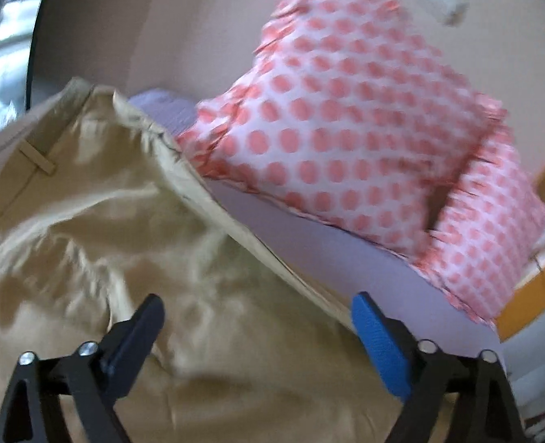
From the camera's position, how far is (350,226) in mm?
357

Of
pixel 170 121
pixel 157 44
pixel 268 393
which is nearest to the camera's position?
pixel 268 393

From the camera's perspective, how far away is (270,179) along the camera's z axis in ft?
1.027

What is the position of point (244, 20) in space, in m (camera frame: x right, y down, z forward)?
(-0.046, -0.380, 0.357)

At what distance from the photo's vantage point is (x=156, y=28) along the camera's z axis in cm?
36.3

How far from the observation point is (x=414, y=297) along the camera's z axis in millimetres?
356

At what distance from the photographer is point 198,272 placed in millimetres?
191

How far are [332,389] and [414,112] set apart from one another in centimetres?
39.8

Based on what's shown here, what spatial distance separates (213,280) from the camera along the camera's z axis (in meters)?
0.192

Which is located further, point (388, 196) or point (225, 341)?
point (388, 196)

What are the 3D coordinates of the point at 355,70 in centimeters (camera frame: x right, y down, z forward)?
(12.4, -21.9, 30.1)

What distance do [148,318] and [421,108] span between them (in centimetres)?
44.4

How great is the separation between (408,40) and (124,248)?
0.483 m

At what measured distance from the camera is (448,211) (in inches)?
18.57

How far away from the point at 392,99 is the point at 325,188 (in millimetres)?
184

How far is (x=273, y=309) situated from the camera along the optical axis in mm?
199

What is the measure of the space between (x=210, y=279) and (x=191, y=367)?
0.251 ft

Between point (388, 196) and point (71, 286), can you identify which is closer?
point (71, 286)

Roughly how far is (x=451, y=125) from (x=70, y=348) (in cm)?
56.7

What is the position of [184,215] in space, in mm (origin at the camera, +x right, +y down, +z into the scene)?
(-81, -6, 221)

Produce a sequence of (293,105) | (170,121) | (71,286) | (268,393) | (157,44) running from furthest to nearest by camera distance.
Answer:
(157,44)
(170,121)
(293,105)
(268,393)
(71,286)

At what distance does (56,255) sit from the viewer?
122 mm

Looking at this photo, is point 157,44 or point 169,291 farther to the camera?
point 157,44
